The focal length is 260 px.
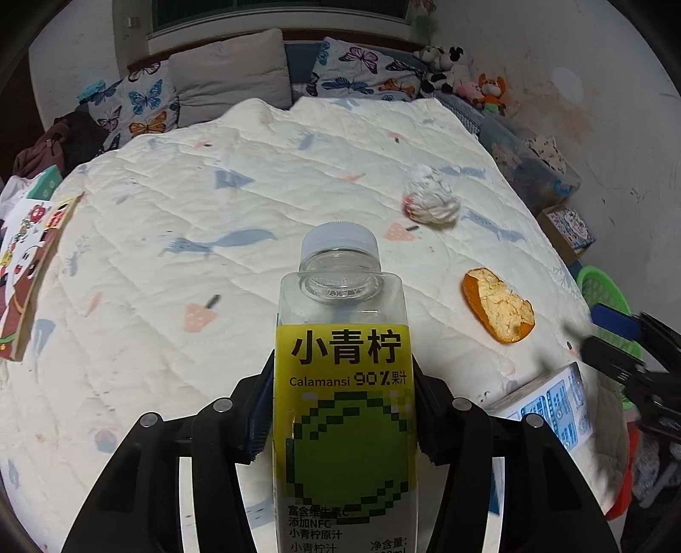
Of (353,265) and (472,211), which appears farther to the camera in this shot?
(472,211)

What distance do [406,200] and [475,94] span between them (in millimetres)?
1344

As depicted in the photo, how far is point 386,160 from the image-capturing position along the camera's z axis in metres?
0.29

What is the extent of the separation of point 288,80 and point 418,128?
1.11m

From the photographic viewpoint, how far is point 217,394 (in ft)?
0.47

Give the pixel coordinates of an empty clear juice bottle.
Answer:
(343, 383)

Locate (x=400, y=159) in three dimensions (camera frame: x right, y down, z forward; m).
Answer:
(0.078, -0.167, 0.301)

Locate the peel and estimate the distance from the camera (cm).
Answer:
(498, 304), 17.7 cm

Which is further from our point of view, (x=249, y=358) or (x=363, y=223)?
(x=363, y=223)

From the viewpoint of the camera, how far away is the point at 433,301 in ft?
0.64

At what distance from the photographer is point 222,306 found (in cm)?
17.4

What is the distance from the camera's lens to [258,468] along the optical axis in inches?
4.86

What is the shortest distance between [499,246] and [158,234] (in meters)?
0.35

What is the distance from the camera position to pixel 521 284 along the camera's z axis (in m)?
0.22

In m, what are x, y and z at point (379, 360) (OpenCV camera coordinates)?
(0.014, 0.025, 0.090)

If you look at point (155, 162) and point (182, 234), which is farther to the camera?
point (155, 162)

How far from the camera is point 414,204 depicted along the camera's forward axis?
216mm

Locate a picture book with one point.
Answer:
(30, 272)

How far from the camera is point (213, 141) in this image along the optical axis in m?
0.29
